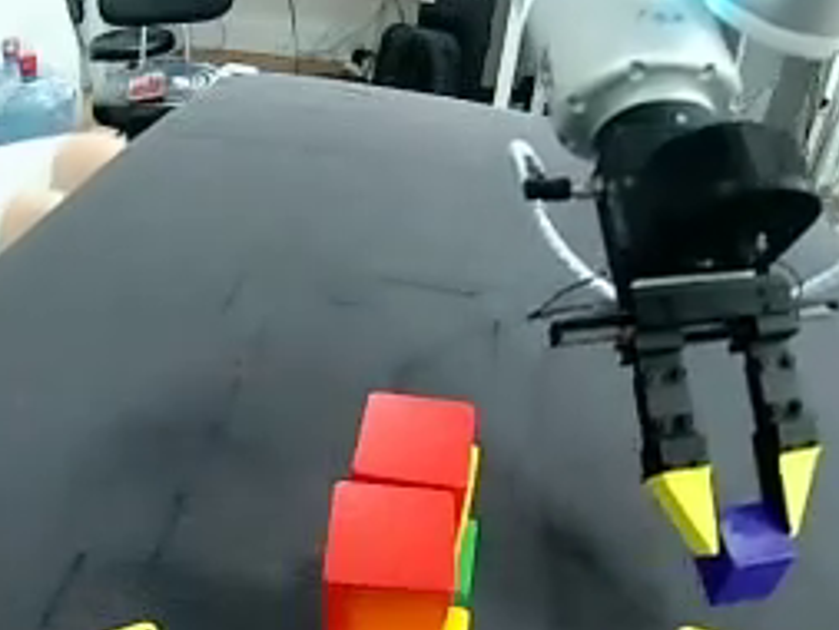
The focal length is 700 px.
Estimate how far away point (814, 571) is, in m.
0.307
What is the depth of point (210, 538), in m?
0.292
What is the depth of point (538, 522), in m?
0.319
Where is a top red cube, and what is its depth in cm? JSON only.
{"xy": [416, 436], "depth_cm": 18.8}
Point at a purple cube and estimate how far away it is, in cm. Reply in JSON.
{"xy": [754, 558], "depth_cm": 24.4}
